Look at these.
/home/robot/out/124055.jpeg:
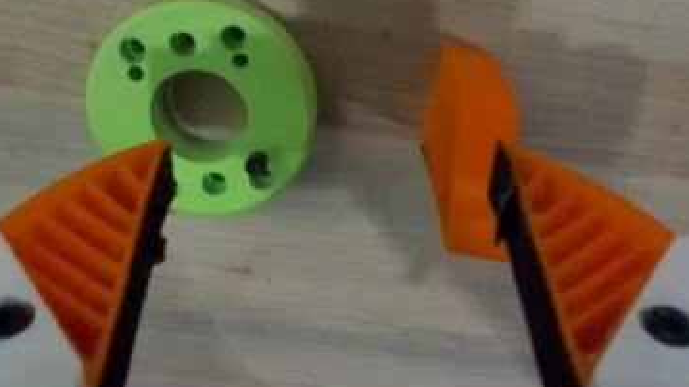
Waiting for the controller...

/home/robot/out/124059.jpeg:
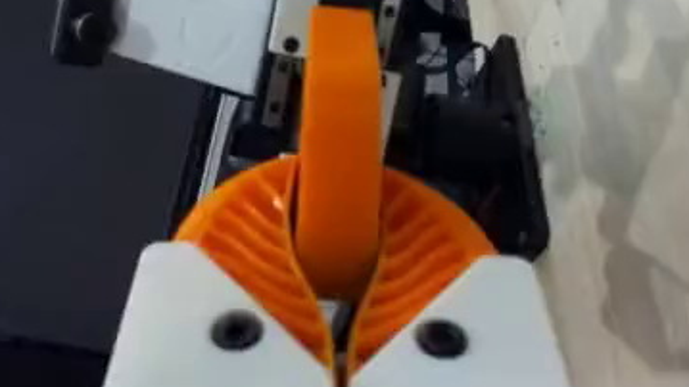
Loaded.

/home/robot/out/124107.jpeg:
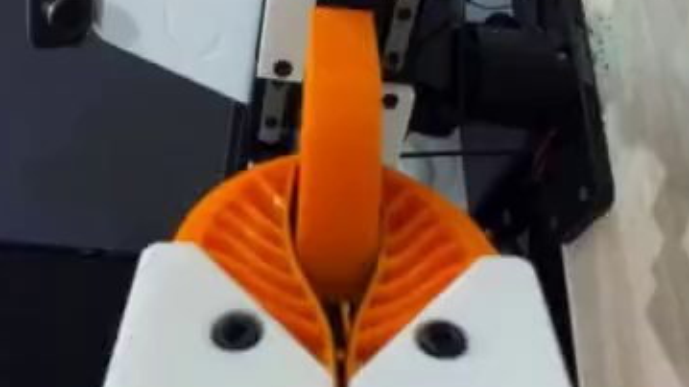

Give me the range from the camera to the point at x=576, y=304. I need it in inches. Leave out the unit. 15.7
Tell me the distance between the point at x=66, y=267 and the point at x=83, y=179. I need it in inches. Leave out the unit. 15.3
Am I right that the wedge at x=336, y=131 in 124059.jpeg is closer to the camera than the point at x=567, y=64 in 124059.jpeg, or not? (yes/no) Yes.
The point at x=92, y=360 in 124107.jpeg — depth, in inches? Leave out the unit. 58.6
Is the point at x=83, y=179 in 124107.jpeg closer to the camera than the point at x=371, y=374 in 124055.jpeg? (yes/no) No.
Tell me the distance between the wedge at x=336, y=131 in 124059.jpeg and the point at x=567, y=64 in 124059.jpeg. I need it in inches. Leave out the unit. 13.4
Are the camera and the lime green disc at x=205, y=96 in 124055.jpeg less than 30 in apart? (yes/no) Yes.
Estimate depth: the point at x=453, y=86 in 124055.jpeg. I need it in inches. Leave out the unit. 9.5
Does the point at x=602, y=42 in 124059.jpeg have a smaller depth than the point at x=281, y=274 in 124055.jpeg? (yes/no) No.
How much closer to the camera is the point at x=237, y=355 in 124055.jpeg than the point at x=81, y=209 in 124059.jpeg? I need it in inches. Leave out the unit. 61.9
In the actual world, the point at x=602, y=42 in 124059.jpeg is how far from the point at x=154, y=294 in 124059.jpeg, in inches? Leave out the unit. 14.0
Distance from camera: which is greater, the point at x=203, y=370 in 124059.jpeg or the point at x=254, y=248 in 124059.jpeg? point at x=254, y=248 in 124059.jpeg
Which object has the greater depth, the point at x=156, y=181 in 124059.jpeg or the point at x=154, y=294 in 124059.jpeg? point at x=156, y=181 in 124059.jpeg
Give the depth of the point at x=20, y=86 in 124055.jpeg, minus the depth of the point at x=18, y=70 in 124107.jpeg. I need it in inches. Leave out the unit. -63.4
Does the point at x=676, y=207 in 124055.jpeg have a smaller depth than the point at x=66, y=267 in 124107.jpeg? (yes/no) Yes.
